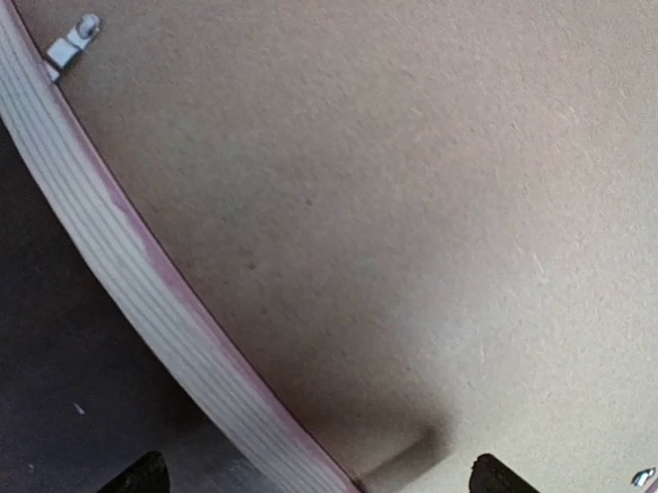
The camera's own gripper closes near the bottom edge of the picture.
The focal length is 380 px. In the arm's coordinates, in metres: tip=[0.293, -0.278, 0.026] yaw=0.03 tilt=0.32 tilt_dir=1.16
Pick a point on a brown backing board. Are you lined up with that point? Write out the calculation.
Brown backing board: at (408, 197)
Spot straight below the gripper: (319, 479)
Gap right in the picture ≈ 0.022 m
Gap up in the picture ≈ 0.073 m
Picture right, in the arm's axes = (cos(yaw), sin(yaw)) = (cos(0.03), sin(0.03)) = (1.000, 0.030)
Picture up, in the arm's axes = (-sin(yaw), cos(yaw)) = (-0.030, 1.000)
Move = gap right * picture right + gap up * picture up = 0.022 * (1.000, 0.030) + 0.073 * (-0.030, 1.000) = (0.020, 0.074) m
Goal = tip + move = (0.293, -0.278) + (0.020, 0.074) = (0.313, -0.204) m
Distance to move = sqrt(0.020^2 + 0.074^2) = 0.077 m
Lined up (within 0.02 m)? 0.077 >= 0.02, so no
